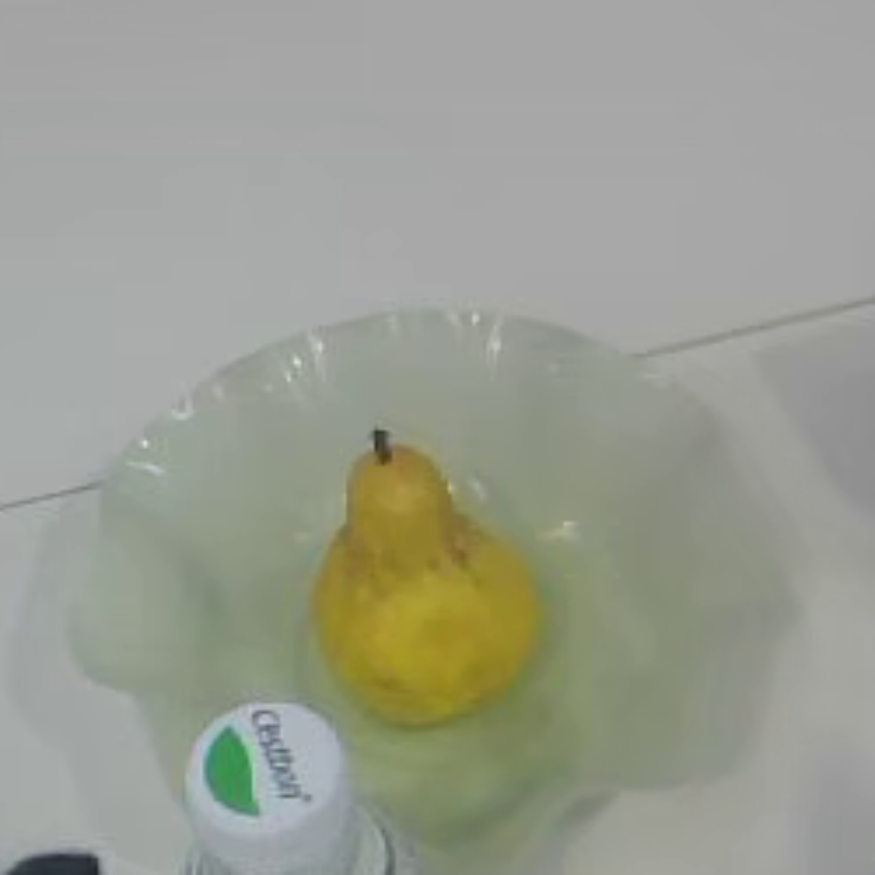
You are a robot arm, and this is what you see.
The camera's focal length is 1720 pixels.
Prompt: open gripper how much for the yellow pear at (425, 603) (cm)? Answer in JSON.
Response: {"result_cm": 6.8}

